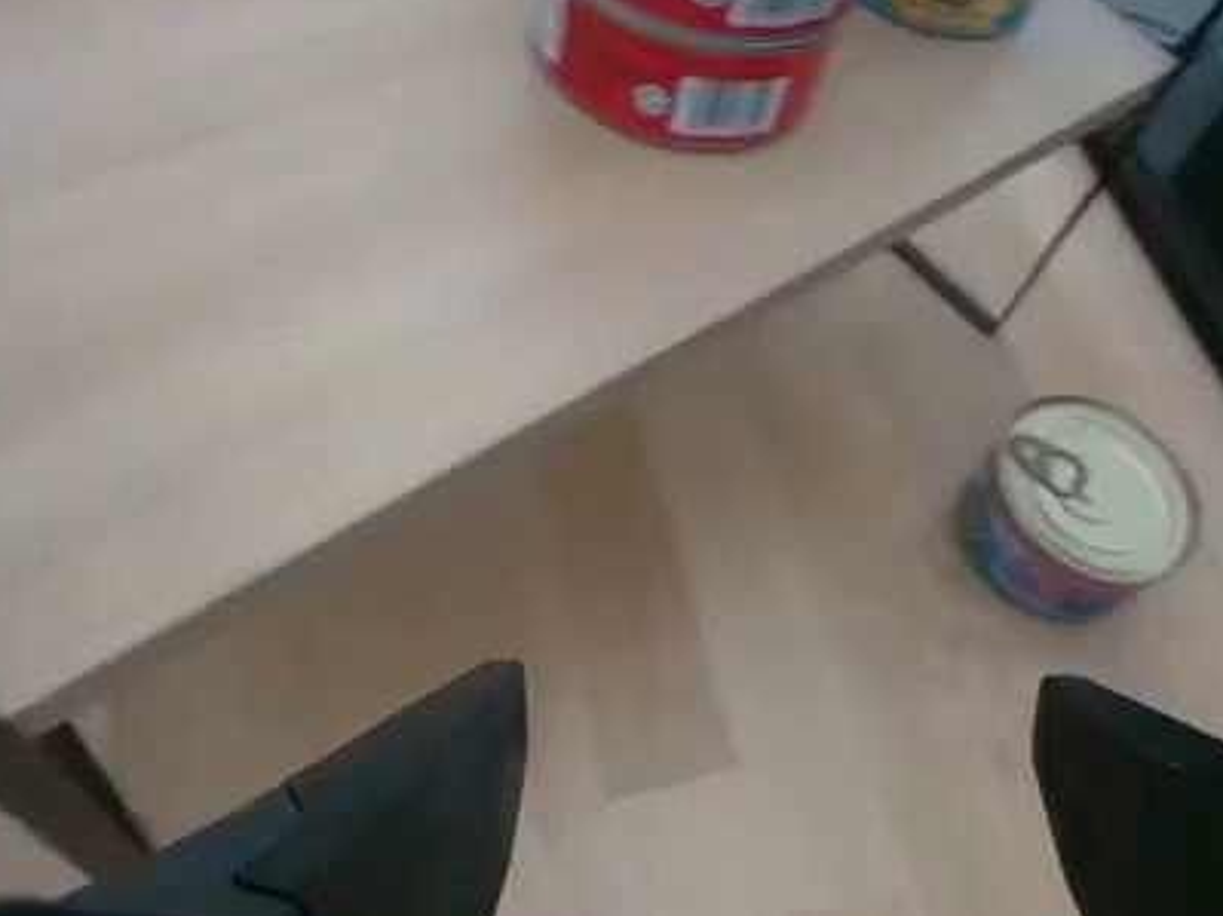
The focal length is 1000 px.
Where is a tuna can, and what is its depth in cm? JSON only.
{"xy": [1080, 513], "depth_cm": 37.1}
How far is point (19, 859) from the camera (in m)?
0.275
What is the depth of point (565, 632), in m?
0.346
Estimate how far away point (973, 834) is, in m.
0.344
